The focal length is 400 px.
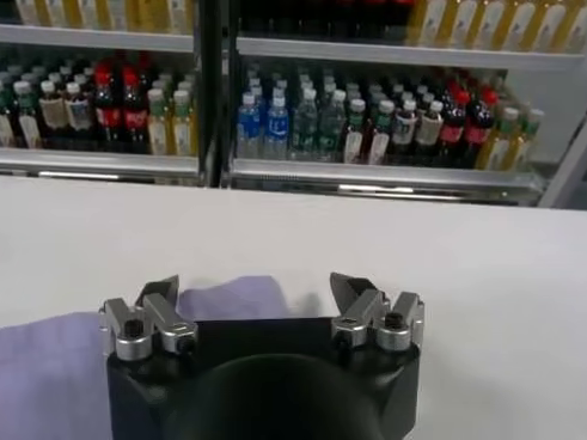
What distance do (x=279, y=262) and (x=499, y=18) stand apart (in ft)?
3.448

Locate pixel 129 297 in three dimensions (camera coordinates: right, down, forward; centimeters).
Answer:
(-9.2, 4.3, 21.6)

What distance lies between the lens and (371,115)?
1159 mm

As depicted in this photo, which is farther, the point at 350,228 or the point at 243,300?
the point at 350,228

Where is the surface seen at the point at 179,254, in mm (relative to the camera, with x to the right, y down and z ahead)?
(-72, 22, 246)

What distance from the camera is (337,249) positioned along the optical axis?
266 mm

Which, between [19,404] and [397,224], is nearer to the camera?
[19,404]

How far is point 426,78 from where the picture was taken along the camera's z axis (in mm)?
1266

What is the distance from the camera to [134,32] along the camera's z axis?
932 millimetres

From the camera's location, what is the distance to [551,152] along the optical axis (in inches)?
46.49

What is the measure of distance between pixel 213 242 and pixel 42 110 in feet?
3.503

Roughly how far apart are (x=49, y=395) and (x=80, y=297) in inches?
2.27

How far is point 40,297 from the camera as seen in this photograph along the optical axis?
20.9cm

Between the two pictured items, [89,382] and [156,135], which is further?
[156,135]

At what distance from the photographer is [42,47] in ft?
3.808

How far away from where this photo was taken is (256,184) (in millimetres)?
1142

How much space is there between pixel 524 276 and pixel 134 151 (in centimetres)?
108.1
